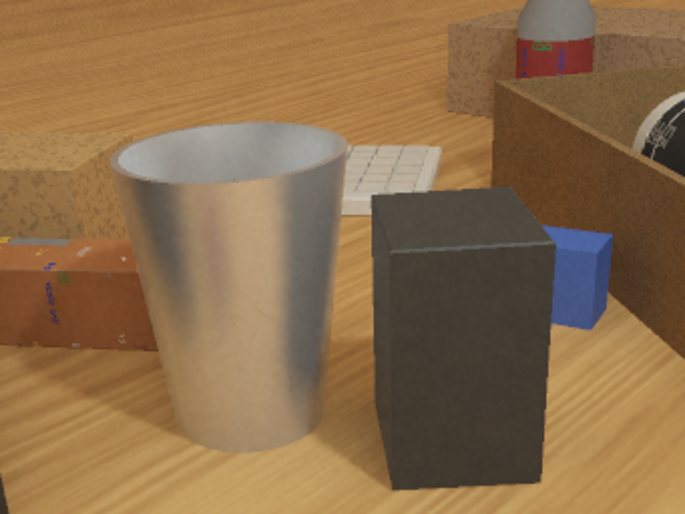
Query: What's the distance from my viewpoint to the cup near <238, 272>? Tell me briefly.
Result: 33.1 cm.
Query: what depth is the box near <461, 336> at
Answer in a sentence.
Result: The camera is 32.1 cm from the box near <461, 336>.
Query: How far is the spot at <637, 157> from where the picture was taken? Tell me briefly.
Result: Close to 46.2 cm.
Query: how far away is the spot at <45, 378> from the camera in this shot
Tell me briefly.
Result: Looks like 43.0 cm.
